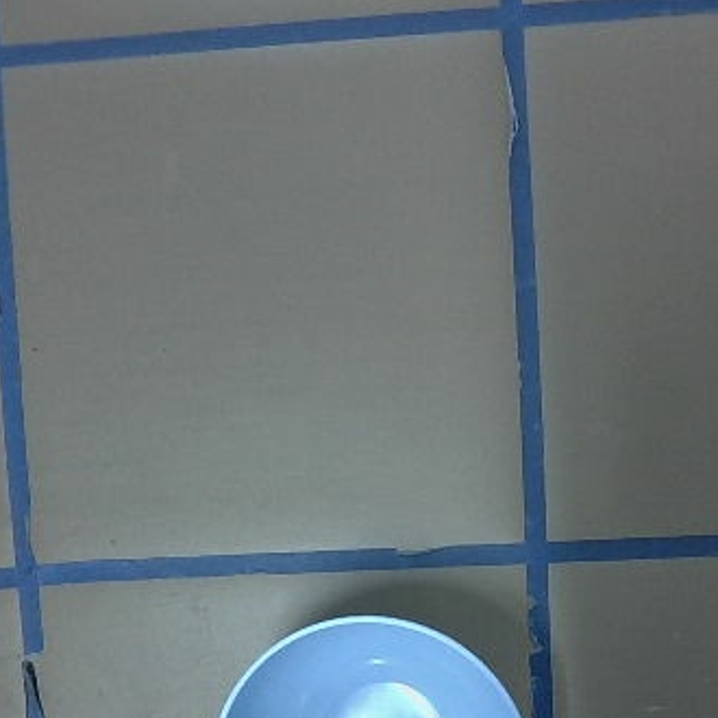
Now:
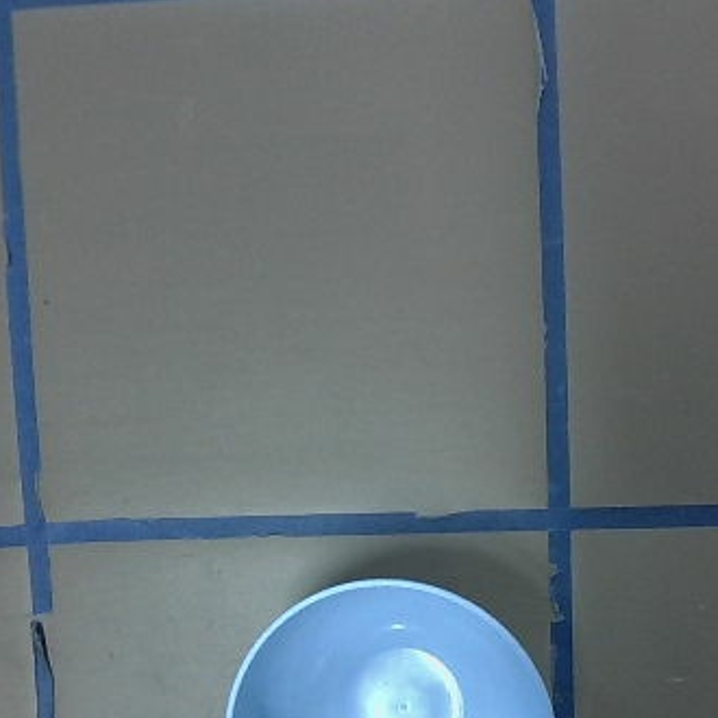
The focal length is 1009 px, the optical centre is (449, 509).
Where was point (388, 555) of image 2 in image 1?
[369, 591]
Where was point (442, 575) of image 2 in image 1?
[422, 610]
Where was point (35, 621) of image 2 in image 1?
[26, 661]
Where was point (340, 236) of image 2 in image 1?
[319, 281]
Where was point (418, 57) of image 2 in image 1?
[392, 109]
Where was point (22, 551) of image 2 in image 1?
[13, 593]
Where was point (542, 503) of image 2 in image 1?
[520, 538]
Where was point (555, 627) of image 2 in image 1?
[534, 659]
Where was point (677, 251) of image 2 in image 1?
[645, 291]
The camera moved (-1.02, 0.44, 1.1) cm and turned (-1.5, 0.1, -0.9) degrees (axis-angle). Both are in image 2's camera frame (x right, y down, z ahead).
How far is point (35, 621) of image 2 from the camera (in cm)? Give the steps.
Same point in image 1: (26, 661)
Lens distortion: small
Corrected for the turn = (26, 661) rotated by (1.5, -0.1, 0.9) degrees = (23, 628)
Shift in x = 23 - 35 = -12 px
Pixels from centre = 23 - 449 = -426 px
Depth = (focal length * move right - pixels from centre * move ahead) / shift = (1009 * (-1.02) - (-426) * 1.1) / (-12) = (-1029.18 - (-468.6)) / (-12) = -560.58 / (-12) = 46.7 cm
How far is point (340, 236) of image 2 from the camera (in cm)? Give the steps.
Same point in image 1: (319, 281)
Lens distortion: small
Corrected for the turn = (319, 281) rotated by (1.5, -0.1, 0.9) degrees = (320, 251)
Shift in x = 320 - 340 = -20 px
Pixels from centre = 320 - 449 = -129 px
Depth = (focal length * move right - pixels from centre * move ahead) / shift = (1009 * (-1.02) - (-129) * 1.1) / (-20) = (-1029.18 - (-141.9)) / (-20) = -887.28 / (-20) = 44.4 cm
